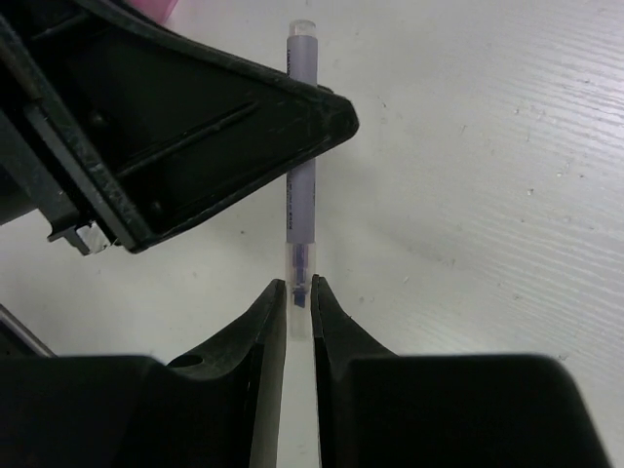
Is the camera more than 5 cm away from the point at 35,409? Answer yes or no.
No

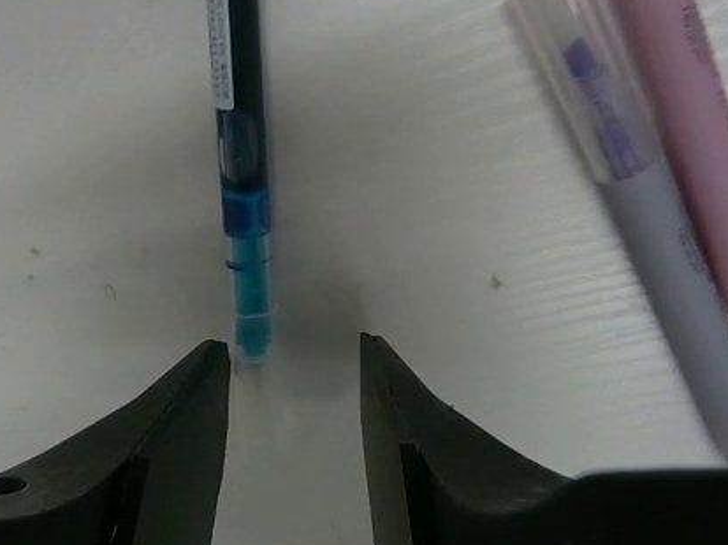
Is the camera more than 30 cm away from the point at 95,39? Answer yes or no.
No

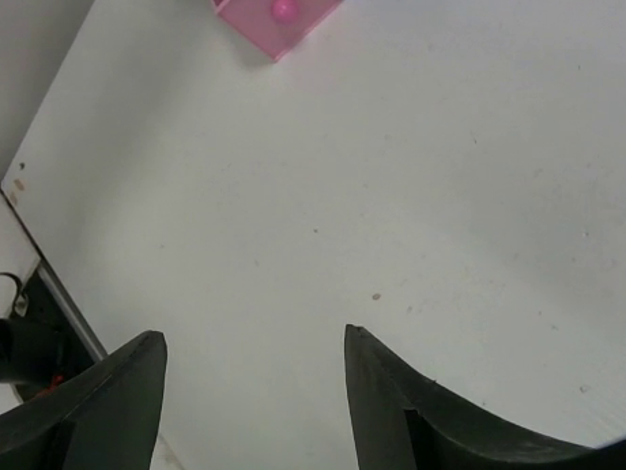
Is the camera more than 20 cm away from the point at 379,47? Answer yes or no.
Yes

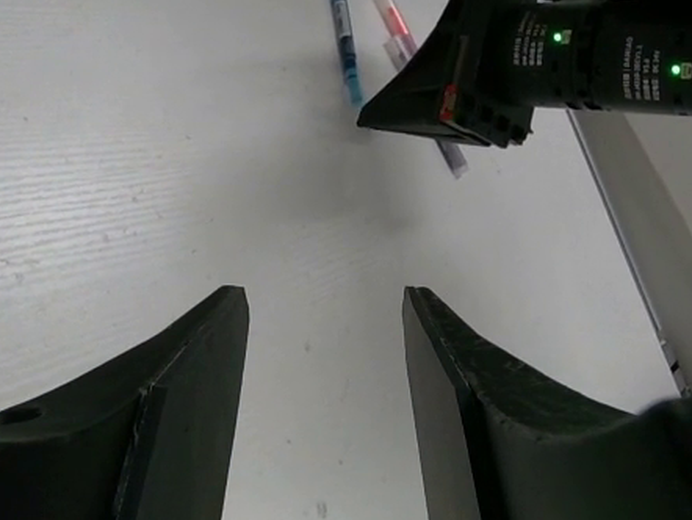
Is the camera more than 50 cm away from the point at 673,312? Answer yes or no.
Yes

